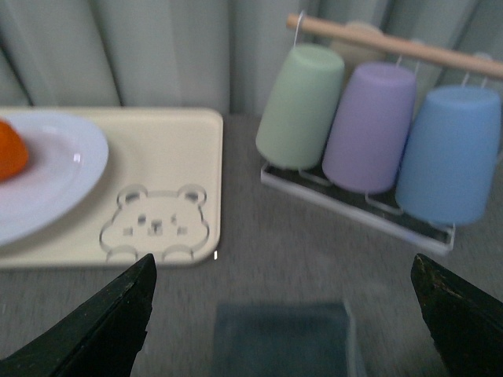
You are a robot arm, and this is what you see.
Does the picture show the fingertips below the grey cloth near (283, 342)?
no

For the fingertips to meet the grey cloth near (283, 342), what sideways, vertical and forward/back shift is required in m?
right: 0.018; down: 0.164; forward: 0.084

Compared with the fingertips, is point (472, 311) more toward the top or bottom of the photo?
bottom

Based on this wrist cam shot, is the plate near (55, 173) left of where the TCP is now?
yes

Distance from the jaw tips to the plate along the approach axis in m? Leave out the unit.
0.277

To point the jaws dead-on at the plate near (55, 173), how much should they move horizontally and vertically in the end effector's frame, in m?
left: 0.259; down: 0.108

